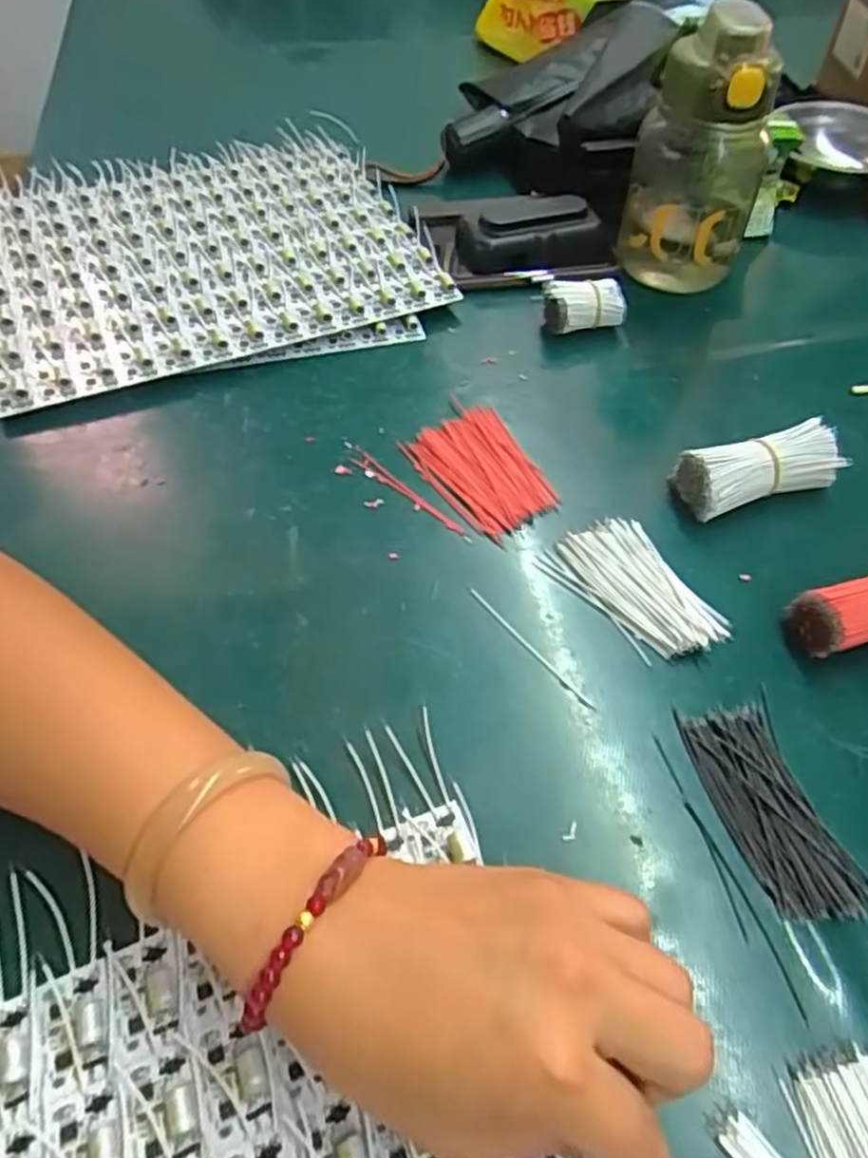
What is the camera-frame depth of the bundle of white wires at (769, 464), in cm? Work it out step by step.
Opposite edges: (673, 492), (838, 444)
True size across the view ≈ 9.6 cm
Size in the image = √((838 - 673)² + (492 - 444)²) = 172 px
Focal length ≈ 730 px
Depth = focal length × true size / size in the image = 730 × 9.6 / 172 = 40.7 cm
